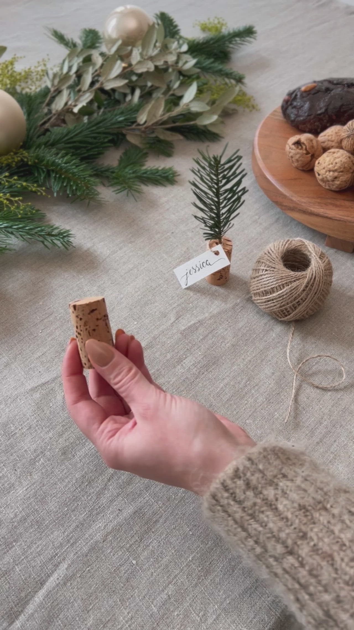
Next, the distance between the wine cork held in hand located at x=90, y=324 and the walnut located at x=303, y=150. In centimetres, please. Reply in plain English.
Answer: Estimated: 28.1 centimetres.
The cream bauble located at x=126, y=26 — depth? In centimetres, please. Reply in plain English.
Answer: The camera is 70.8 centimetres from the cream bauble located at x=126, y=26.
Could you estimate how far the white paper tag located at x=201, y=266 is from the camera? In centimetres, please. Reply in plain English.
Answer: Around 53.1 centimetres.
